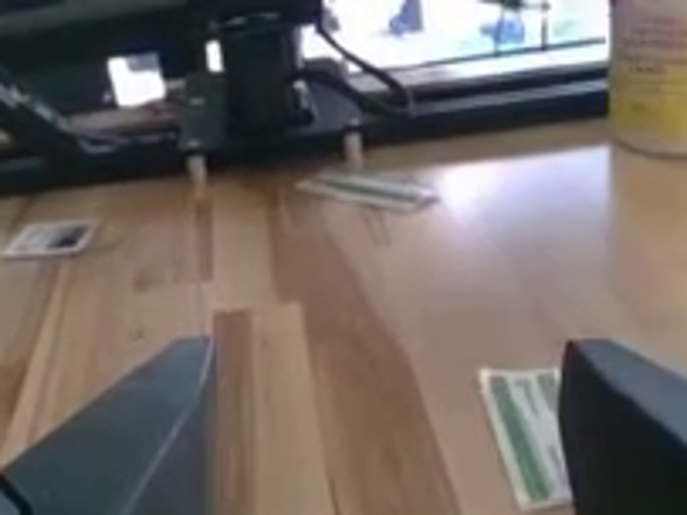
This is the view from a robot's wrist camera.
the spot at pixel (140, 320) z distance from camera (m) = 0.55
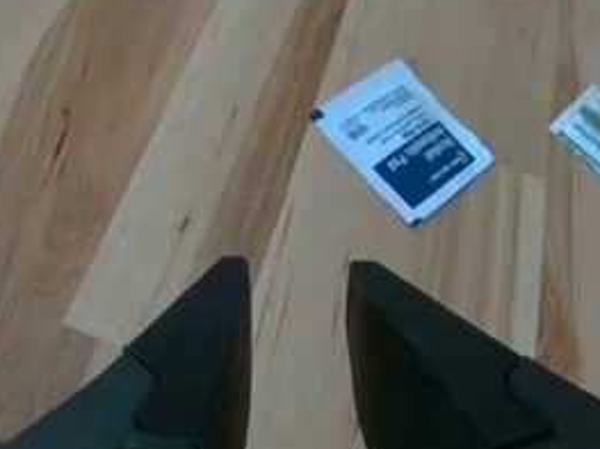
the spot at pixel (92, 158) z distance from camera (m) = 0.21
